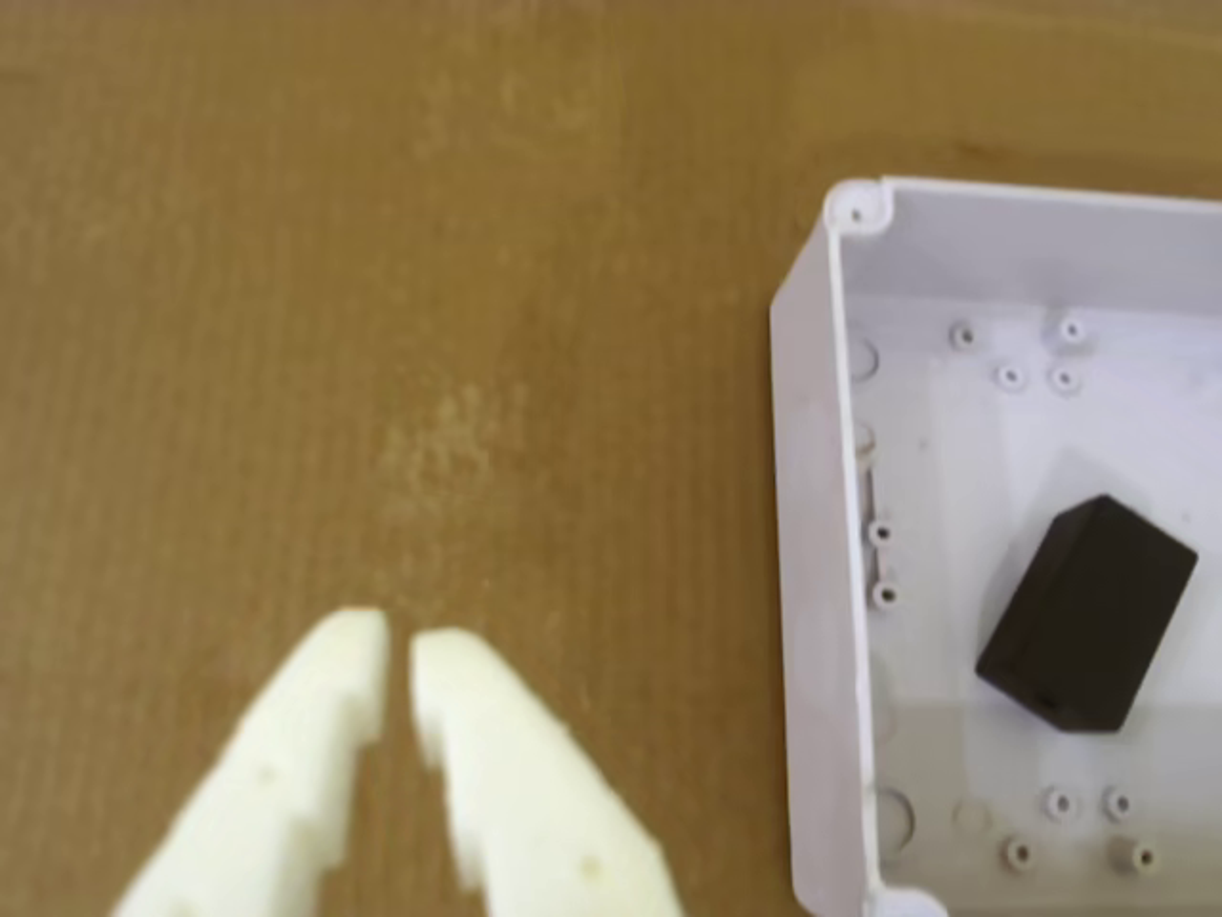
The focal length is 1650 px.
Length of the small black rectangular block? I need it in cm.
Answer: 3.4 centimetres
What's the distance from my viewpoint to the small black rectangular block? I need it in cm.
Answer: 24.5 centimetres
Please work out how wide the small black rectangular block is. I need it in cm.
Answer: 2.1 centimetres
